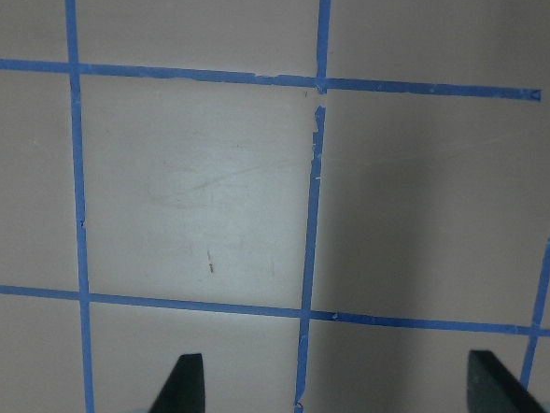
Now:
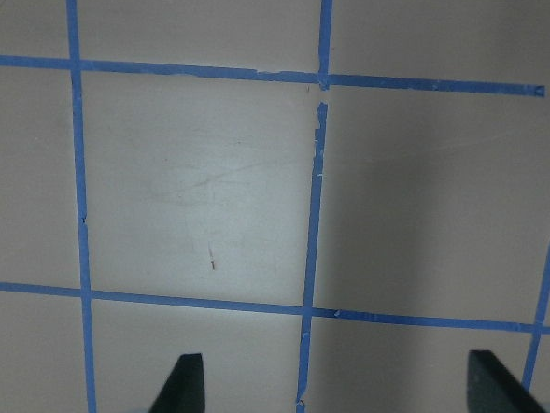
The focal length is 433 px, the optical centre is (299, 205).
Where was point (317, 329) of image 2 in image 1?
[315, 332]
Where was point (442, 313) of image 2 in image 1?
[439, 315]
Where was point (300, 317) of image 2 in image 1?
[298, 319]
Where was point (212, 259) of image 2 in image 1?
[210, 262]
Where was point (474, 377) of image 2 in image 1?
on the gripper
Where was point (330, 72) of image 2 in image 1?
[327, 76]
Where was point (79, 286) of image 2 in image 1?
[78, 289]
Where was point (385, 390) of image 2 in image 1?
[383, 392]
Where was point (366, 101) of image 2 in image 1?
[364, 105]
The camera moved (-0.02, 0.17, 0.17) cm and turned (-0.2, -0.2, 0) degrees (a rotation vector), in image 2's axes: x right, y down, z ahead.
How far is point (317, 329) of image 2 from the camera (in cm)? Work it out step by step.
Same point in image 1: (315, 332)
Lens distortion: small
With the camera's turn undone = (315, 332) rotated by (0.2, 0.2, 0) degrees = (316, 330)
Disparity in x = 316 - 317 = -1 px, too small to triangulate
Estimated depth ~ 46.5 cm
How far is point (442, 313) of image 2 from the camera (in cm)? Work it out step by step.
Same point in image 1: (439, 315)
Lens distortion: small
With the camera's turn undone = (439, 315) rotated by (0.2, 0.2, 0) degrees = (441, 314)
Disparity in x = 441 - 442 = -1 px, too small to triangulate
Estimated depth ~ 45.4 cm
